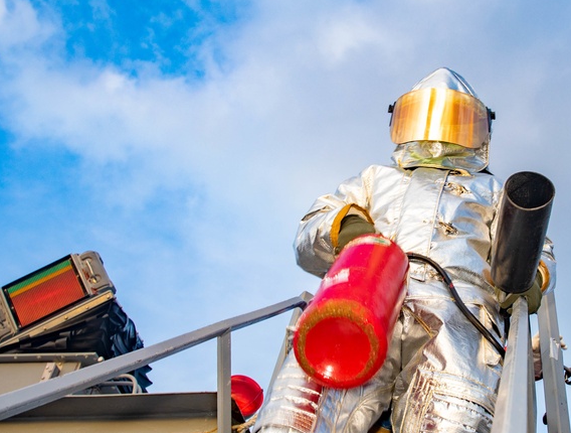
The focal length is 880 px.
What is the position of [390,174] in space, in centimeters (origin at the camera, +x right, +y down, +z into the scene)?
(46, -18, 389)

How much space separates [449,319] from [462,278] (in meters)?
0.32

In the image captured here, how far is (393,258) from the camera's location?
277 centimetres

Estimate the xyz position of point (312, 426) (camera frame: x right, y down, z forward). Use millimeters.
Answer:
(78, 616, 2552)

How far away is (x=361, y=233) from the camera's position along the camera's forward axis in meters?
3.35

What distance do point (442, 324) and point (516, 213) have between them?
529 millimetres

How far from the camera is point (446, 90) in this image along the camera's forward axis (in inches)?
175

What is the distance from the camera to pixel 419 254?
322cm

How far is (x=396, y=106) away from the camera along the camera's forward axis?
4516mm

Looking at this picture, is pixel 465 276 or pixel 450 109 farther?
pixel 450 109

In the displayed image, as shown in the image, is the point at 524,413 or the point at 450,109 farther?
the point at 450,109

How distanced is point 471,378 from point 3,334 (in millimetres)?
4185

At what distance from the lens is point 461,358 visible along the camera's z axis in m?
2.85

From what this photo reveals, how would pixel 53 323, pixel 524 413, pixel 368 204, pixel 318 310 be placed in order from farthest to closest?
pixel 53 323, pixel 368 204, pixel 318 310, pixel 524 413

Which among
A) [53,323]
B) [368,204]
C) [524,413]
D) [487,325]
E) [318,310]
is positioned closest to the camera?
[524,413]

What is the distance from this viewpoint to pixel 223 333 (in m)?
3.36

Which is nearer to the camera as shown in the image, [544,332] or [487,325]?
[487,325]

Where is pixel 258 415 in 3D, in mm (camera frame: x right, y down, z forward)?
(-83, 617, 2701)

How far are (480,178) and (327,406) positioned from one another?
5.41 feet

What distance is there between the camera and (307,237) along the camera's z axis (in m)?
3.47

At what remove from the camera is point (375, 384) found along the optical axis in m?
2.90

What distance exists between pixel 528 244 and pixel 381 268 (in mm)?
454

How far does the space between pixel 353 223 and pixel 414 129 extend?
3.41 ft
